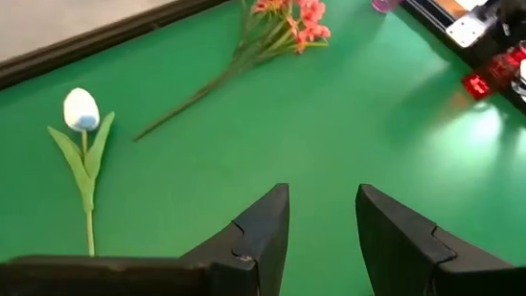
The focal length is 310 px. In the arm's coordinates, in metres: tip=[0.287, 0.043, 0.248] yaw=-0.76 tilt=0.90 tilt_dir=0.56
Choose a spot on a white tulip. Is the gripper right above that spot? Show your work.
White tulip: pixel (81, 113)
Going straight down, the gripper lands at: (222, 279)
Offset right in the picture ≈ -0.176 m
Offset up in the picture ≈ 0.164 m
Picture right, in the arm's axes = (cos(yaw), sin(yaw)) = (cos(-0.76), sin(-0.76)) = (0.725, -0.689)
Picture up, in the arm's axes = (-sin(yaw), cos(yaw)) = (0.689, 0.725)
Move = offset right × picture right + offset up × picture up = -0.176 × (0.725, -0.689) + 0.164 × (0.689, 0.725) = (-0.015, 0.240) m
Goal = tip + move = (0.287, 0.043) + (-0.015, 0.240) = (0.272, 0.283) m
Distance to move = √((-0.015)² + 0.240²) = 0.240 m
Lined up (within 0.02 m)? 0.240 ≥ 0.02, so no
